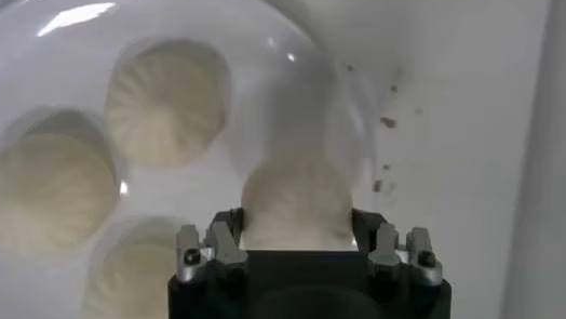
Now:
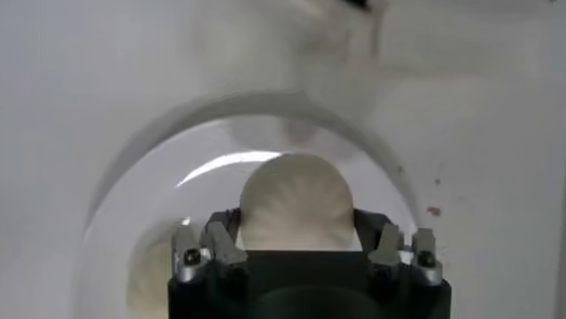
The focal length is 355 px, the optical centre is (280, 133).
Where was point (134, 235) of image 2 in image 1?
out of view
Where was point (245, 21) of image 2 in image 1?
out of view
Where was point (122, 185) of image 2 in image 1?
out of view
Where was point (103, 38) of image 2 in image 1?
out of view
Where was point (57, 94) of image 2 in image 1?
out of view
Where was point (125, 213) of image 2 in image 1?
out of view
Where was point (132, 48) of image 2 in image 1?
out of view
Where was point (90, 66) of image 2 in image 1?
out of view
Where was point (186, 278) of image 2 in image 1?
on the gripper
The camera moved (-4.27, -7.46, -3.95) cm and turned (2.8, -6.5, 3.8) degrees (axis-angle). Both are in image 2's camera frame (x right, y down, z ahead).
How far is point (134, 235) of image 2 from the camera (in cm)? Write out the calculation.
Match in image 1: out of view, so can't triangulate
Depth by eye: about 31.5 cm
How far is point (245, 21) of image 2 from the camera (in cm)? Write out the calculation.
Match in image 1: out of view, so can't triangulate
Depth by eye: about 34.1 cm
